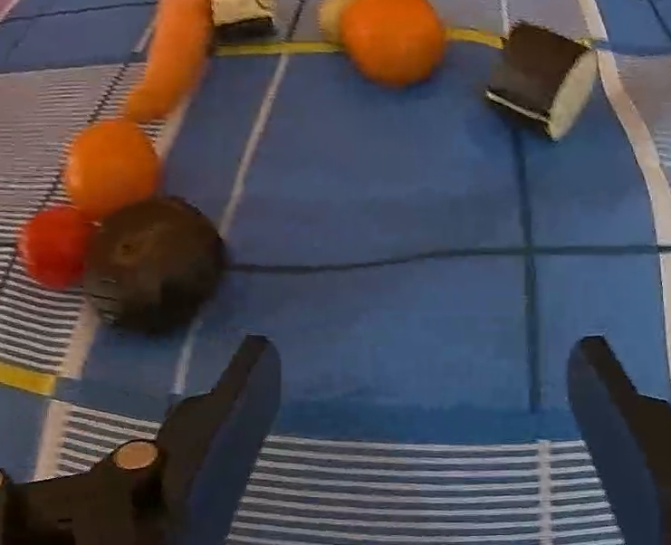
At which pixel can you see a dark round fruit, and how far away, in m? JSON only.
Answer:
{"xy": [155, 265], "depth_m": 0.147}

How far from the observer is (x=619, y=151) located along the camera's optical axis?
16.1 cm

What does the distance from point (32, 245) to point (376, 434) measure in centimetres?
11.5

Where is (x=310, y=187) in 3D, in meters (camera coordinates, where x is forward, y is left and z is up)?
(0.179, 0.008, 0.027)

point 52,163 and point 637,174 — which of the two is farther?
point 52,163

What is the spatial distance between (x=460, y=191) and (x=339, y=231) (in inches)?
1.55

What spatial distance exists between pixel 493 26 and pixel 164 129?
0.142 m

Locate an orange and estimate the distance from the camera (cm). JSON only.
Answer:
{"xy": [111, 166], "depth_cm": 16.5}

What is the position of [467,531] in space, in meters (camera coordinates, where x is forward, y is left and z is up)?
(0.118, -0.028, -0.062)

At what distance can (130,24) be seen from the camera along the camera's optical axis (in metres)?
0.251

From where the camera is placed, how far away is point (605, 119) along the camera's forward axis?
17.2 centimetres

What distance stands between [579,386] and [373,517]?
0.058m

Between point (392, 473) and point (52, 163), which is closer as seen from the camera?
point (392, 473)

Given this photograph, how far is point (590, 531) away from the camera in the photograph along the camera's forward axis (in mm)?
112

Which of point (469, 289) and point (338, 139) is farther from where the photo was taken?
point (338, 139)

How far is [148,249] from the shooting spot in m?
0.149

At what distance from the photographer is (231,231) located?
0.174 meters

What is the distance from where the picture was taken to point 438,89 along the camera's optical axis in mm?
196

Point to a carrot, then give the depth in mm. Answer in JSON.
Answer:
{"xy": [173, 43], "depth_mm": 207}

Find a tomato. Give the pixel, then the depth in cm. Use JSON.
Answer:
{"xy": [55, 244], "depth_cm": 15.4}

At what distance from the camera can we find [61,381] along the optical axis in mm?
153

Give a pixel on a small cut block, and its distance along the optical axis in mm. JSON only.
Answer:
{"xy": [243, 4], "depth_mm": 213}

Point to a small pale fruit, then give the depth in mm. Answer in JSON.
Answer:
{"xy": [333, 14], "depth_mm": 205}
